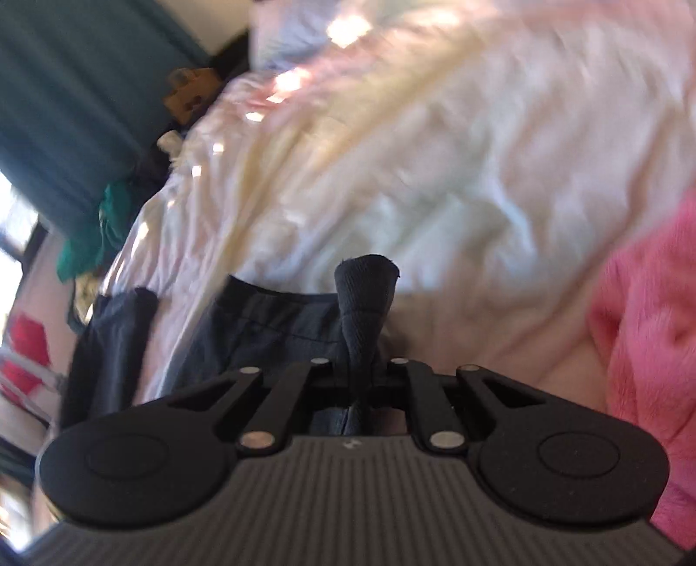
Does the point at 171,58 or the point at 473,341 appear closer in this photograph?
the point at 473,341

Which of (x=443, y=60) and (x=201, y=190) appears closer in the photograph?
(x=443, y=60)

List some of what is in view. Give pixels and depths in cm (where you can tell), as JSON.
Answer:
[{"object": "bed cover", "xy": [392, 153], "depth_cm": 23.5}, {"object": "pink fluffy blanket", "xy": [644, 327]}]

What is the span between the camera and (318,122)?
0.336m

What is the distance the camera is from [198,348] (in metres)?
0.219

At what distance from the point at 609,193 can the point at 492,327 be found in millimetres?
95

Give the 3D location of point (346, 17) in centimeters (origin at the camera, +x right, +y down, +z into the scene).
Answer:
(-1.7, -51.0, 48.9)

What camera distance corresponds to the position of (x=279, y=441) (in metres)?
0.055

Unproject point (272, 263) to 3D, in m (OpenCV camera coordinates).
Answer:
(-0.068, -0.010, 0.257)

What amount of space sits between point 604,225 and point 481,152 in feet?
0.310

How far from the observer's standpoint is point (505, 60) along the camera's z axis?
0.665 feet

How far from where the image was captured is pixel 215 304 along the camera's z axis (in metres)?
0.234

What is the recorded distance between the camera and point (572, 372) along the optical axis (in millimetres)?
113

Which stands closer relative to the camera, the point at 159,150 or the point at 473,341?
the point at 473,341

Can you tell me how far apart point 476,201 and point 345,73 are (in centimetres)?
32.5

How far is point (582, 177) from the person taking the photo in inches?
5.37

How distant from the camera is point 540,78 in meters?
0.177

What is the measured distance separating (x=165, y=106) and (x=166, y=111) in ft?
0.119
